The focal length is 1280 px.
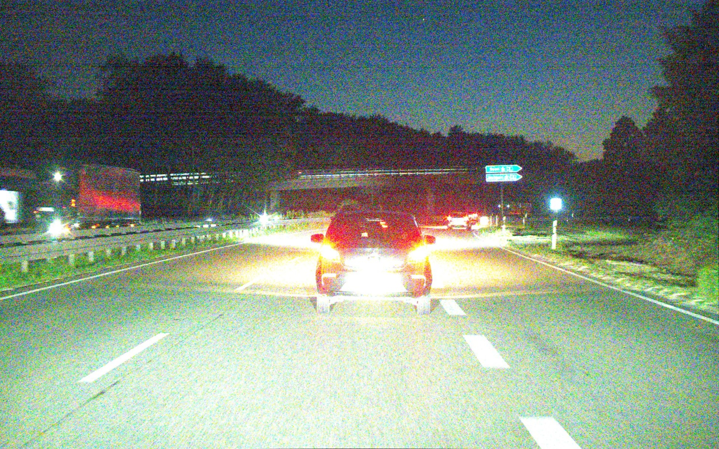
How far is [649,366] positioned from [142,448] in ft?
20.0

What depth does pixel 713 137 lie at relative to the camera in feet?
98.4

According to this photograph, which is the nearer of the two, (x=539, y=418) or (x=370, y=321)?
(x=539, y=418)

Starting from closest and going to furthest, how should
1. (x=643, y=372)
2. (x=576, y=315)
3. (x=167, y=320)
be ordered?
1. (x=643, y=372)
2. (x=167, y=320)
3. (x=576, y=315)

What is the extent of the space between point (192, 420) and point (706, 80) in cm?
2270

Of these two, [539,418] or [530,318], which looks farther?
[530,318]

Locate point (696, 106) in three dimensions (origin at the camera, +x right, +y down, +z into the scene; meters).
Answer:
(7.79, -2.58, 29.44)

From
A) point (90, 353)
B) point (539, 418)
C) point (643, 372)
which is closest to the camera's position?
point (539, 418)

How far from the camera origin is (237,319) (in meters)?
17.2

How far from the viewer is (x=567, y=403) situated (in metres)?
10.2

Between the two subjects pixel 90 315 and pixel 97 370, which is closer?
pixel 97 370

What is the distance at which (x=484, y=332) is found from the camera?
15919 millimetres

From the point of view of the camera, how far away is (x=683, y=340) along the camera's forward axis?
15026 millimetres

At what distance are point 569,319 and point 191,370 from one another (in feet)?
23.9

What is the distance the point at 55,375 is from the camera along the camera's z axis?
1154 cm

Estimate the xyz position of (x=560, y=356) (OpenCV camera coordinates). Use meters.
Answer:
(2.12, 1.40, 13.32)

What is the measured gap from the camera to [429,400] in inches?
402

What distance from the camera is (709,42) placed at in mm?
30841

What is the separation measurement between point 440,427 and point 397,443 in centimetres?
69

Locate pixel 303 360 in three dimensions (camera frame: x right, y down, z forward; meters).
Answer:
(-0.53, 1.40, 12.76)

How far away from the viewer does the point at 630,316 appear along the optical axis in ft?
60.0

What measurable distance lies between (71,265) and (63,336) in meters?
13.9

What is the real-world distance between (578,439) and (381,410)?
1739mm
